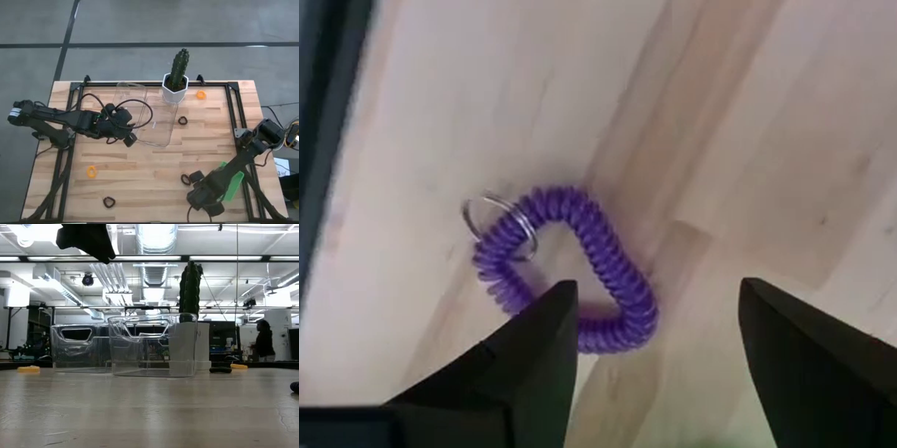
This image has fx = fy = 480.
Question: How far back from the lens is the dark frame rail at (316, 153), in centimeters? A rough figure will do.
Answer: 14 centimetres

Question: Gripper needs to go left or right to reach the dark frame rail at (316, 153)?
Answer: left

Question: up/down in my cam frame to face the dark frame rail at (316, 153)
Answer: up

